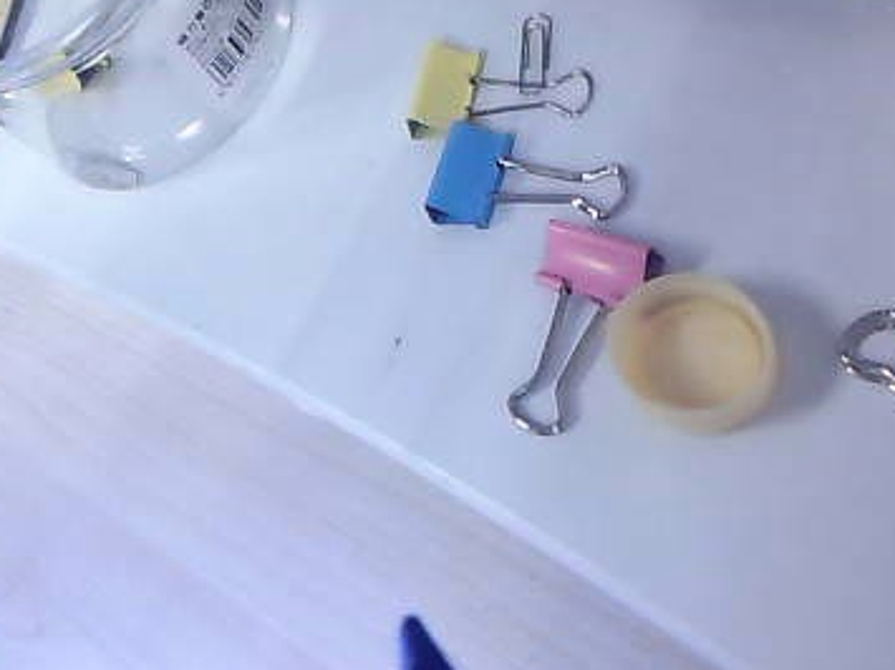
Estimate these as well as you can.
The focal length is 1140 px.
> State the lateral offset of the blue clip located at x=475, y=157 with respect to the gripper tips. (in mm)
Right 49 millimeters
> Give the along-axis distance from the fingertip plane to the blue clip located at x=475, y=157. (in mm)
Roughly 194 millimeters
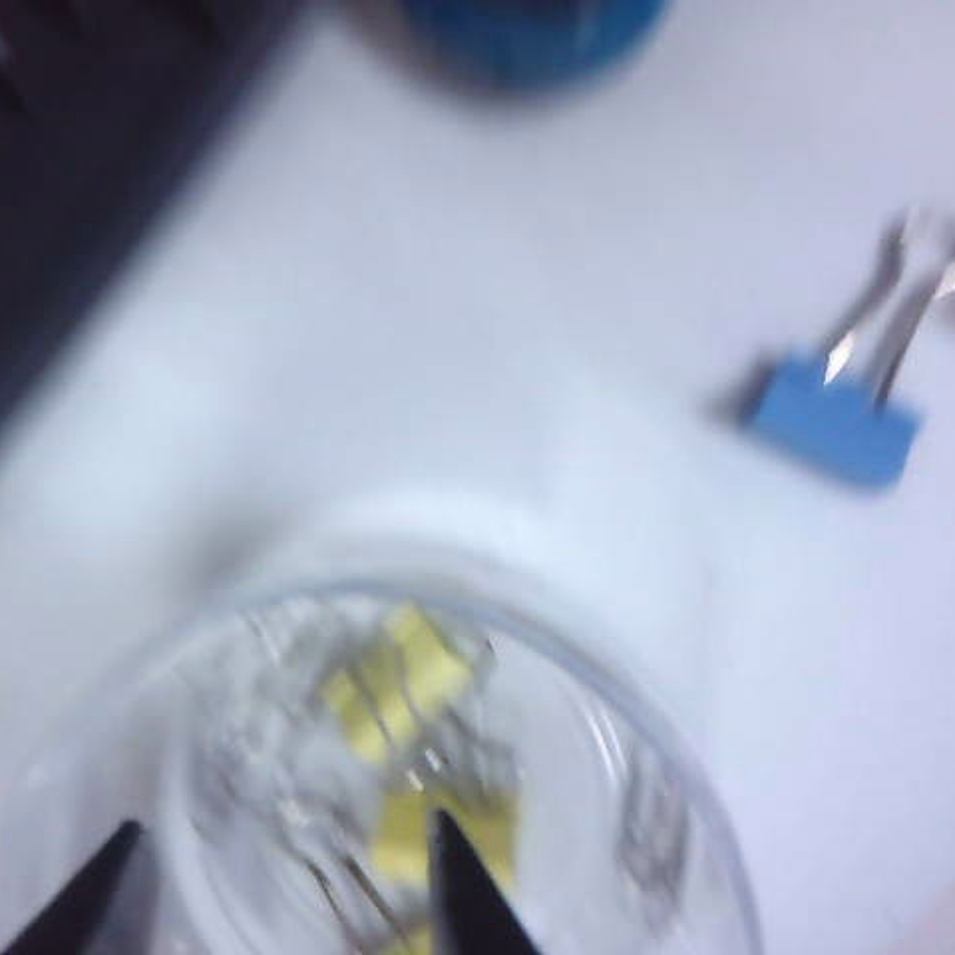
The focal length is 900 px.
> State the lateral offset of the blue clip located at x=828, y=416 with respect to the gripper tips. (in mm)
Right 86 millimeters
> Give the along-axis distance from the fingertip plane to the blue clip located at x=828, y=416. (in mm)
Roughly 78 millimeters
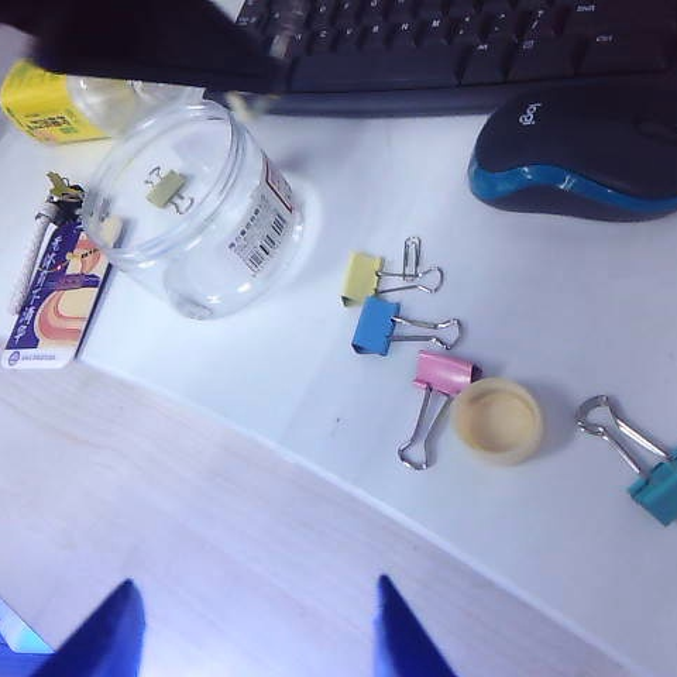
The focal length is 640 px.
> State the lateral offset of the mouse with respect to the gripper tips. (in mm)
Right 111 millimeters
> Give the along-axis distance from the fingertip plane to the pink clip located at x=444, y=374. (in mm)
Roughly 156 millimeters
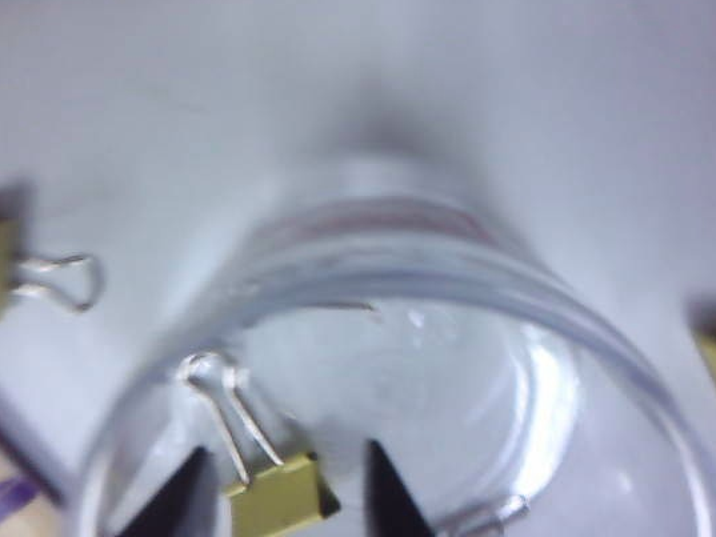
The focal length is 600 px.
> State the lateral offset of the clip located at x=278, y=500 with respect to the gripper tips. (in mm)
Left 9 millimeters
> Give the along-axis distance from the fingertip plane to the clip located at x=278, y=500. (in mm)
Roughly 33 millimeters
